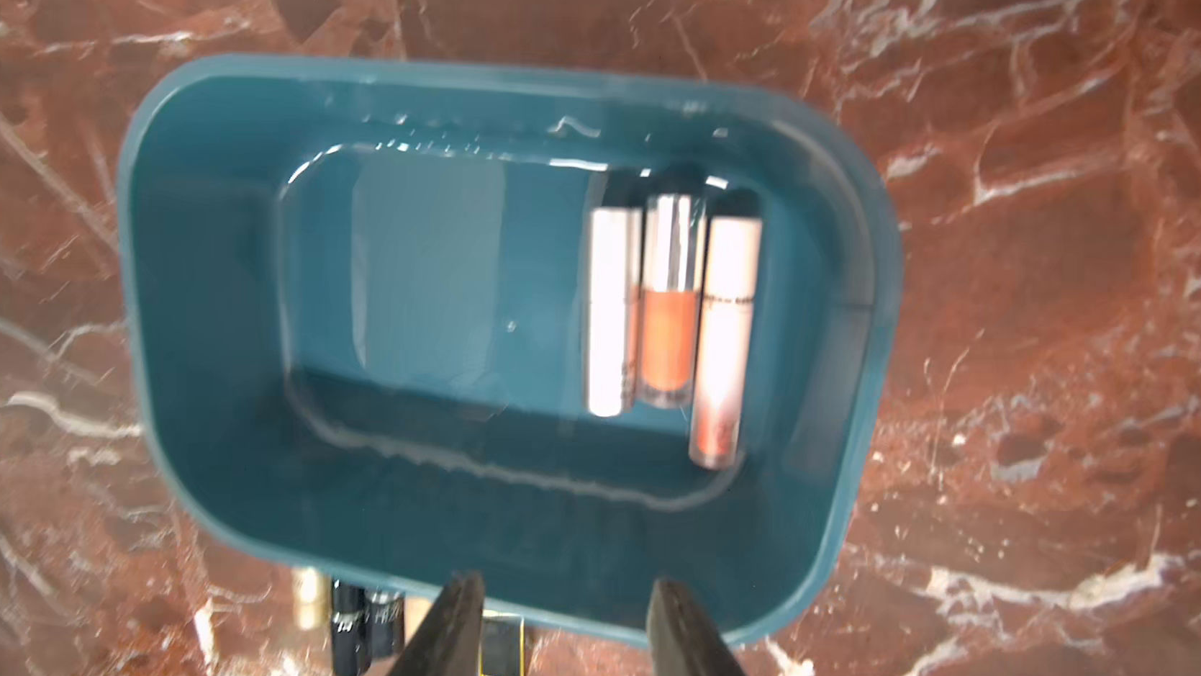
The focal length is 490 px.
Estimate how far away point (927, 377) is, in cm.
19.4
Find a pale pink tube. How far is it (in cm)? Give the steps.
Location: (733, 238)
Endpoints: (712, 469), (736, 217)
Size in the image = √((736 − 712)² + (469 − 217)²) = 253 px
True size ≈ 9.3 cm
Distance = focal length × true size ÷ size in the image = 490 × 9.3 ÷ 253 = 18.0 cm
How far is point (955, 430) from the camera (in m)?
0.20
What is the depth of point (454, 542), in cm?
19.4
